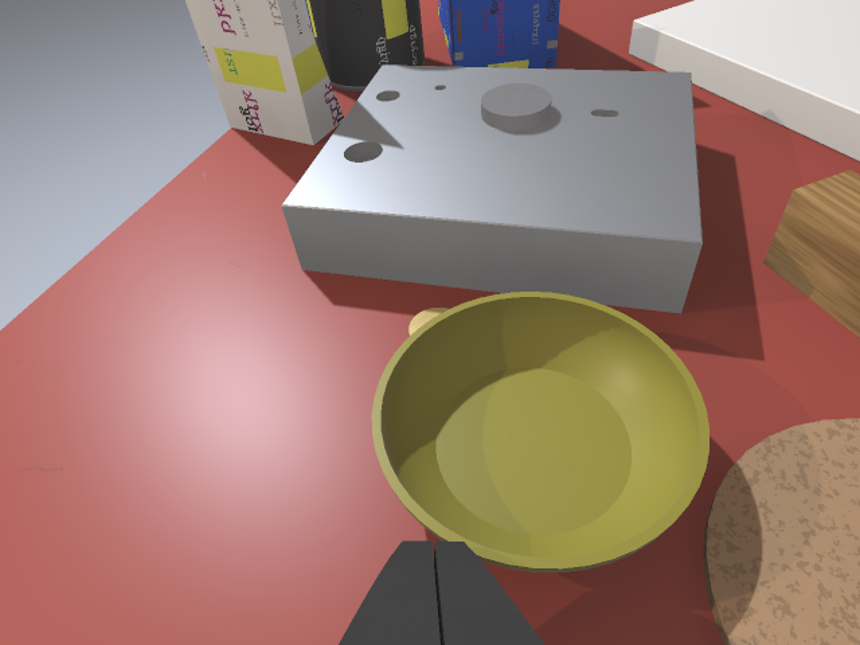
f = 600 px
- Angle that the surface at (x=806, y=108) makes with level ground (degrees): 90°
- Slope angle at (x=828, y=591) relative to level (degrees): 0°
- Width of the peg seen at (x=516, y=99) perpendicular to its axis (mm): 30mm
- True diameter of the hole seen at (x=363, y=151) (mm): 16mm
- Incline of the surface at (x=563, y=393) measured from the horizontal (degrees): 0°
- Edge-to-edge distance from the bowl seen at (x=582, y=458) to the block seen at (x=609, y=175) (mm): 23mm
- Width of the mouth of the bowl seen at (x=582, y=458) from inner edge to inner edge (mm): 84mm
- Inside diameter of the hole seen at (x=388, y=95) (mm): 11mm
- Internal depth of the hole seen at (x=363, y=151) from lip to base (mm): 6mm
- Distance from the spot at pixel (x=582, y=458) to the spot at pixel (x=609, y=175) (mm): 108mm
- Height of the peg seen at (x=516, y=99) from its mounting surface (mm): 7mm
